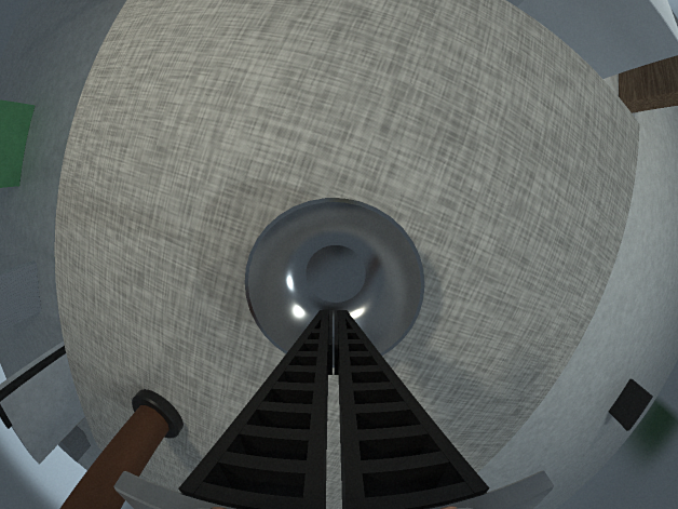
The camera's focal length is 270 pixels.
* **the spot at (324, 230) camera range (centimetres):** 23
* **the bowl @ (335, 272) depth (centimetres):** 24
* **sensor-to-spot at (556, 245) distance (centimetres):** 23
* **camera depth of the spot at (90, 118) (centimetres):** 21
* **the bowl @ (335, 272) ↔ the spot at (543, 386) distance (centimetres):** 35
* **the spot at (218, 337) depth value (centimetres):** 26
